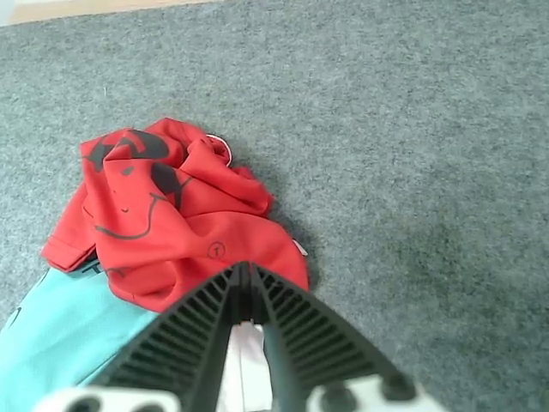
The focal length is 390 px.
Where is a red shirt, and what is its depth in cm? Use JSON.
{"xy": [166, 215], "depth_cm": 22.8}
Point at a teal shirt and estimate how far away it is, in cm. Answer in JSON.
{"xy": [69, 326], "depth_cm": 24.4}
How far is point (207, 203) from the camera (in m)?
0.259
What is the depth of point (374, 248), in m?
0.294
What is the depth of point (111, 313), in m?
0.249
